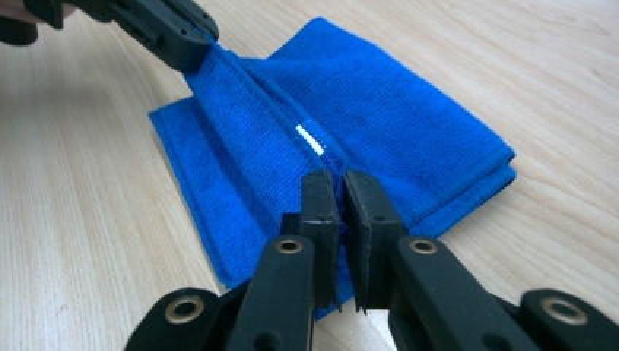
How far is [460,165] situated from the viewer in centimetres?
13.3

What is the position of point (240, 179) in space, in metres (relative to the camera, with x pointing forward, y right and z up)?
(0.146, -0.032, -0.002)

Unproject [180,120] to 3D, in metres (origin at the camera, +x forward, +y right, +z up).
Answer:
(0.182, -0.074, 0.031)

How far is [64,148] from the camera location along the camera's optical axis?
0.652ft

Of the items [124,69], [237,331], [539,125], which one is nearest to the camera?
[237,331]

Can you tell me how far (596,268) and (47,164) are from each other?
11.42 inches

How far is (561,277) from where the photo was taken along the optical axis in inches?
5.21

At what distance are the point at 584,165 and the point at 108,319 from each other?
0.241 meters

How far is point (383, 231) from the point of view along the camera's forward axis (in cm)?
7.2

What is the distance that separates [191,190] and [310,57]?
10.1 centimetres

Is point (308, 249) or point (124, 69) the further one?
point (124, 69)

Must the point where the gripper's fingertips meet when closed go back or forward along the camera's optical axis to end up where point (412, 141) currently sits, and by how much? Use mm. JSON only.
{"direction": "forward", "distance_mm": 36}

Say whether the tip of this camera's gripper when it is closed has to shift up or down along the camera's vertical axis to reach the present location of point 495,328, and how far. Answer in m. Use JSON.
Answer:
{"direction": "down", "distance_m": 0.016}

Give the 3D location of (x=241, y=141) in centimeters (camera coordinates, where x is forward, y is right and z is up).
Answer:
(13.1, -2.8, 1.4)

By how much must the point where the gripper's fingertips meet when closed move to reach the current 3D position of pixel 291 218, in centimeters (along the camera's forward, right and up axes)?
(-2.7, -1.4, -0.5)

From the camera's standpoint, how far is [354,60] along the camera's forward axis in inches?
6.77

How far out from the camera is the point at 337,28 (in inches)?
7.70

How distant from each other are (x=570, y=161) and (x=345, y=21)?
191mm

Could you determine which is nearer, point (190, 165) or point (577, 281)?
point (577, 281)

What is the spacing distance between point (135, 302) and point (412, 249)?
0.418 ft

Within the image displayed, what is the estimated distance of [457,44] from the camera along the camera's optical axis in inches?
9.29

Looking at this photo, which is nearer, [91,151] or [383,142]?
[383,142]

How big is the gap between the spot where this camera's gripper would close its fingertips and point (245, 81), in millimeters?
63

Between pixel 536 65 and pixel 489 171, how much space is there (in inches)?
5.40

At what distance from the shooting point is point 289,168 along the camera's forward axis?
0.115 meters

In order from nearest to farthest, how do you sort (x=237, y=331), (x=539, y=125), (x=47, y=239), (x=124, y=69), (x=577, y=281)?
(x=237, y=331) < (x=577, y=281) < (x=47, y=239) < (x=539, y=125) < (x=124, y=69)

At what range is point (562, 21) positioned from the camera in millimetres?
245
